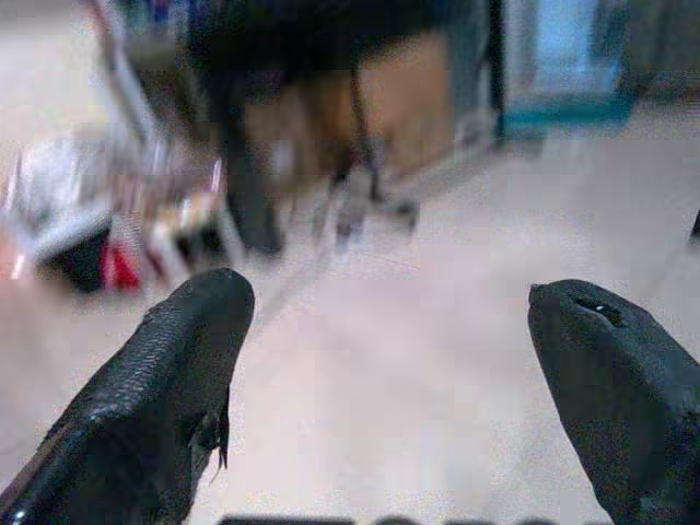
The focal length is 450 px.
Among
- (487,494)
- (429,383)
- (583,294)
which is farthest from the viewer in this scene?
(429,383)

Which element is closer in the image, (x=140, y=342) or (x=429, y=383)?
(x=140, y=342)

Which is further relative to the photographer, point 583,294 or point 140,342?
point 583,294

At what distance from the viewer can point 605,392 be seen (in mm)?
74

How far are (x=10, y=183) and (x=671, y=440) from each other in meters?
1.640

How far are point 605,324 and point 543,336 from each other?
2.1 centimetres

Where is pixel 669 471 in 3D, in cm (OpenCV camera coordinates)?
(4.5, 3.0, 6.4)

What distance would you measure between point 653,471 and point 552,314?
3.5 centimetres

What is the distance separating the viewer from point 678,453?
62 mm

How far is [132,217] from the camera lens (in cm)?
115.0

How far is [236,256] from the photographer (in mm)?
1379

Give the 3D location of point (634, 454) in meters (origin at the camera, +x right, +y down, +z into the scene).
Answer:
(0.042, 0.029, 0.067)

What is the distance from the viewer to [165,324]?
0.220ft

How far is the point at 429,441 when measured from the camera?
826mm

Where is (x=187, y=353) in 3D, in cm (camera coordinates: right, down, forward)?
(-2.6, 1.4, 6.9)

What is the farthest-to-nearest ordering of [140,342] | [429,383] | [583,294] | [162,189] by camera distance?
[162,189] > [429,383] > [583,294] > [140,342]

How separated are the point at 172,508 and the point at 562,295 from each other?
0.081m

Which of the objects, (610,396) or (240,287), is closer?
(610,396)

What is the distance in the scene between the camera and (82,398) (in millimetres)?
61

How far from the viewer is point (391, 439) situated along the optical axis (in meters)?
0.842

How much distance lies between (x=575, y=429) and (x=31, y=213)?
1592mm

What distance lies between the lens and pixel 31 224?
51.54 inches

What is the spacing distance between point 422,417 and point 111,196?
94.3 centimetres
